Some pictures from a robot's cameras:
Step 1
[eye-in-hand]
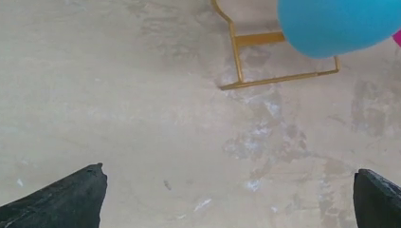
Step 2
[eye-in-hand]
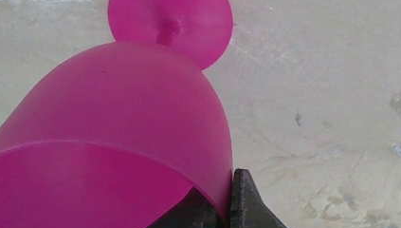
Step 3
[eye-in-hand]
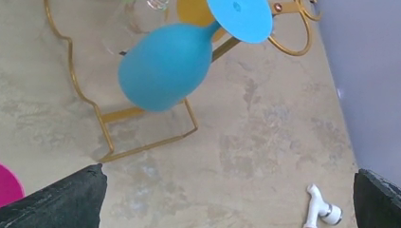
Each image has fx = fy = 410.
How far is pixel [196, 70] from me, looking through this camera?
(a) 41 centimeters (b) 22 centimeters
a
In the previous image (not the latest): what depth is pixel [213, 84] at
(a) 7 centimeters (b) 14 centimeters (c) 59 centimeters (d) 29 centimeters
d
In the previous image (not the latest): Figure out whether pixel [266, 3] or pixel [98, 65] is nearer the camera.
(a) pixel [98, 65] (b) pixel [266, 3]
a
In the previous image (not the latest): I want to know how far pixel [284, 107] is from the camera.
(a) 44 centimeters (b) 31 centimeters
b
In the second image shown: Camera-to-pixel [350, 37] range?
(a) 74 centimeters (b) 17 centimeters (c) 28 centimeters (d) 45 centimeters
c
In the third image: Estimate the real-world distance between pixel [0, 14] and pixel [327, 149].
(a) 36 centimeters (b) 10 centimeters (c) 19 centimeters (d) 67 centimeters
d
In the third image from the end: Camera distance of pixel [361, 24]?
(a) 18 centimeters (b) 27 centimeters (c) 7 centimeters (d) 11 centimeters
b
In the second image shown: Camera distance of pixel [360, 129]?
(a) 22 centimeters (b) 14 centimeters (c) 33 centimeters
c
